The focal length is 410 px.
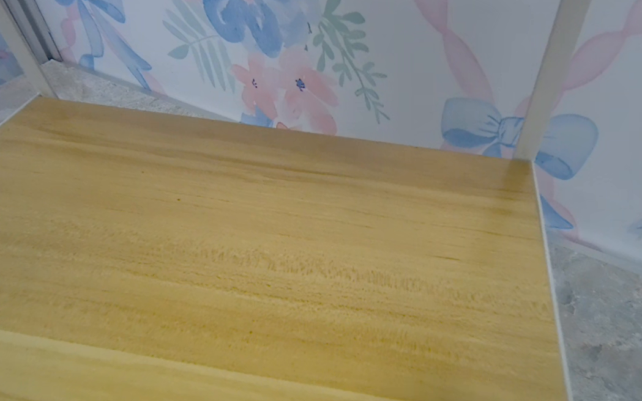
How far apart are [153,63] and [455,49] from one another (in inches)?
16.35

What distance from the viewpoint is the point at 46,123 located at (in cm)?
25.5

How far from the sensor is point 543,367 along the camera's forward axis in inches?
5.24

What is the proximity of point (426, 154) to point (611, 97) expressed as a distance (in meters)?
0.224

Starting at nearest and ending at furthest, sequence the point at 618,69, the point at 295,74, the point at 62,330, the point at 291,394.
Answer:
the point at 291,394
the point at 62,330
the point at 618,69
the point at 295,74

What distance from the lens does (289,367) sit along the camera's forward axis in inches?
5.51

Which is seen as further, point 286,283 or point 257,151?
point 257,151

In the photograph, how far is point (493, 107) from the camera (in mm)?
393

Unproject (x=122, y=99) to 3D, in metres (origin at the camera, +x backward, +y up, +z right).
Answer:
(-0.603, 0.119, -0.260)

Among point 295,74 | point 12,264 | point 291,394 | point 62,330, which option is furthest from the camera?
point 295,74

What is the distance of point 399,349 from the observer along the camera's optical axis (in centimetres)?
14.2

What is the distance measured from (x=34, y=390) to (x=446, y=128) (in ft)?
1.276

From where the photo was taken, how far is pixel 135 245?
7.29 inches

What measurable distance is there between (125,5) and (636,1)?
0.555 m

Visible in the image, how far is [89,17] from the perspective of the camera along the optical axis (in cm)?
63.2

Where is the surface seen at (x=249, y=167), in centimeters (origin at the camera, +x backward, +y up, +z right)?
(-22.0, 1.4, -3.6)

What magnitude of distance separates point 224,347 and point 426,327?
2.93 inches

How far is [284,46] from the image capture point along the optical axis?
1.591 feet

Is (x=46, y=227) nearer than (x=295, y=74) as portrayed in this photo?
Yes

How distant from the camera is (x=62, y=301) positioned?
0.166 meters

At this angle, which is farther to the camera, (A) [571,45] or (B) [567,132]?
(B) [567,132]

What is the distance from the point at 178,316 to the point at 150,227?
5.0 cm

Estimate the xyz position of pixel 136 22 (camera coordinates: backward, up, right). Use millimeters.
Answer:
(-588, 206, -231)
